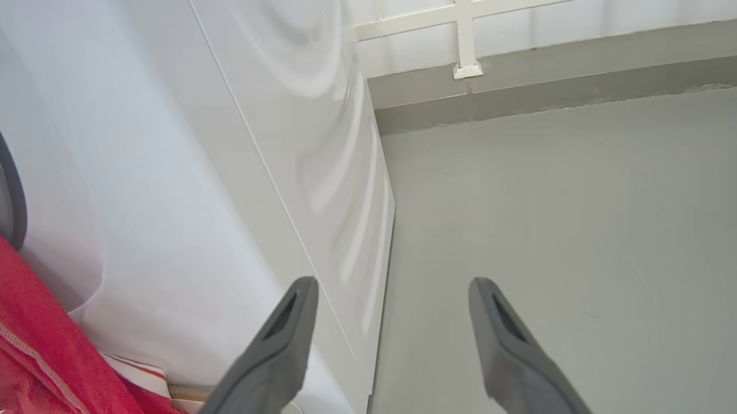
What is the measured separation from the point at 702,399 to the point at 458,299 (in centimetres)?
31.1

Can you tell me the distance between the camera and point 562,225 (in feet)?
2.14

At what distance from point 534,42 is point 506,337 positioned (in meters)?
1.26

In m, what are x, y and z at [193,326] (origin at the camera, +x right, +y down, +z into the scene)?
(-0.147, 0.099, 0.313)

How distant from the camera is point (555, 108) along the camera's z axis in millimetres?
989

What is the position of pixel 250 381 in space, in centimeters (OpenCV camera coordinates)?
(-2.3, 3.3, 7.0)

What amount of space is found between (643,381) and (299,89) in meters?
0.49

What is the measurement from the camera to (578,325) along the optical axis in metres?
0.49

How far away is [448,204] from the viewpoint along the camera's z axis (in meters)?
0.78

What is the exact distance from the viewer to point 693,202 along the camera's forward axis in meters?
0.62

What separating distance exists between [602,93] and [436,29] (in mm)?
467

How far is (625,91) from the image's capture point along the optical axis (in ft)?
3.08

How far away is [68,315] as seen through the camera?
1.068 feet

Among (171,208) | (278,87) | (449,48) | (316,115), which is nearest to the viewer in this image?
(171,208)

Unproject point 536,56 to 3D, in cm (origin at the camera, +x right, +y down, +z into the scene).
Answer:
(46.6, -41.5, 110.5)

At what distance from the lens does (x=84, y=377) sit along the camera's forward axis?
30.8 cm

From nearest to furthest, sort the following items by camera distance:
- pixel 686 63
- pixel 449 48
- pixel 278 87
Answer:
1. pixel 278 87
2. pixel 686 63
3. pixel 449 48

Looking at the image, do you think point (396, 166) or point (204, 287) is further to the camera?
point (396, 166)

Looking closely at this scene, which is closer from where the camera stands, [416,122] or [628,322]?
[628,322]

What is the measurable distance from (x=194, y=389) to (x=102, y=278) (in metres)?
0.16

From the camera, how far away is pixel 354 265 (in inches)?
17.99

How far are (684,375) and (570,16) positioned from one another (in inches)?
40.27

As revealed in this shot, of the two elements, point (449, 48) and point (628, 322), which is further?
point (449, 48)
